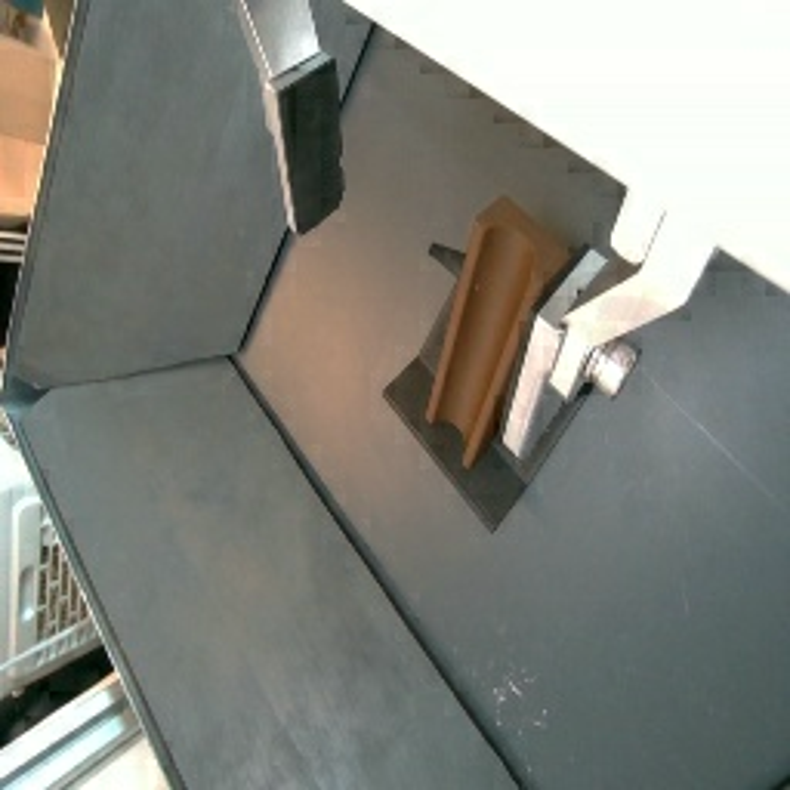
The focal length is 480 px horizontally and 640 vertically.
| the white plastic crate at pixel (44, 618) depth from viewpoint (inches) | 33.9 |
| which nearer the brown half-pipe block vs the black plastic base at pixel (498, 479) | brown half-pipe block |
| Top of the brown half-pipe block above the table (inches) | 4.6 |
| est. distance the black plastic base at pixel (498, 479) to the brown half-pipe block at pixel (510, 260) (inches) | 5.7 |
